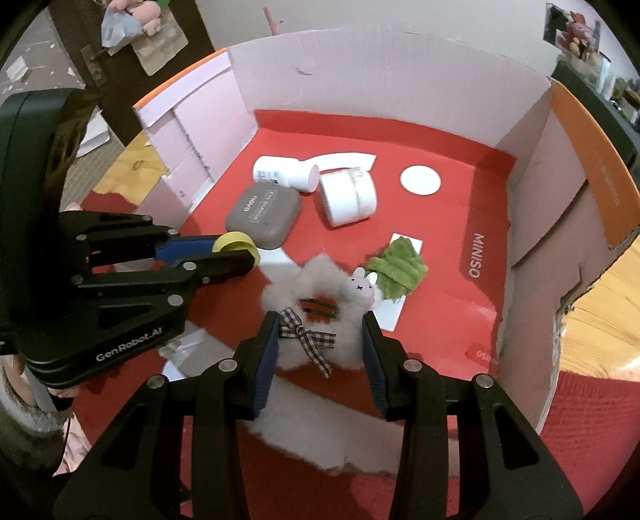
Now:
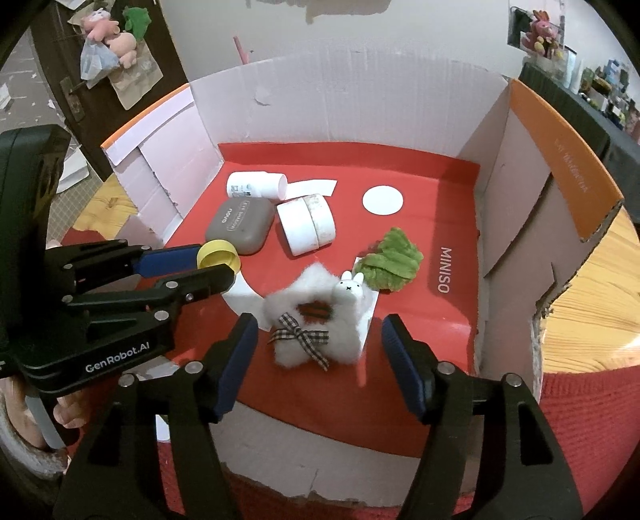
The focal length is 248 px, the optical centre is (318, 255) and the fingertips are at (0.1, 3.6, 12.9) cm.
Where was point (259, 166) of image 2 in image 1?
[296, 135]
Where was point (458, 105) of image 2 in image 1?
[502, 98]
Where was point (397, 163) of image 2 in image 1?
[437, 146]
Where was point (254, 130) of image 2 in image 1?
[294, 98]
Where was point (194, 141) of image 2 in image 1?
[230, 105]
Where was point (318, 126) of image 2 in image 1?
[361, 100]
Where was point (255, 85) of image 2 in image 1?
[297, 54]
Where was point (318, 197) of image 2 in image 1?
[362, 171]
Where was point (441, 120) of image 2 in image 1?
[484, 110]
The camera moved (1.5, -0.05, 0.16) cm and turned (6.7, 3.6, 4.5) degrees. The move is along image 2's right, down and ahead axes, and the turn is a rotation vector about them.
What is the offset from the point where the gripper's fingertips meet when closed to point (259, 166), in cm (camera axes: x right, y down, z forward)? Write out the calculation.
In image 1: (296, 135)
Lens distortion: too large to triangulate
Depth ≈ 23.9 cm
Right of the camera ≈ -6.1 cm
Down from the camera ≈ -9.2 cm
From the fingertips = (right, down, depth) − fingertips = (-6.1, -9.2, 23.9) − (0.1, 3.6, 12.9) = (-6.2, -12.8, 11.0) cm
Between the fingers? no
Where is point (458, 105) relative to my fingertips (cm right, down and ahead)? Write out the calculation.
In image 1: (502, 98)
Lens distortion: too large to triangulate
Depth ≈ 13.0 cm
Right of the camera ≈ 9.9 cm
Down from the camera ≈ -10.6 cm
From the fingertips = (right, down, depth) − fingertips = (9.9, -10.6, 13.0) − (0.1, 3.6, 12.9) = (9.8, -14.2, 0.1) cm
Between the fingers? no
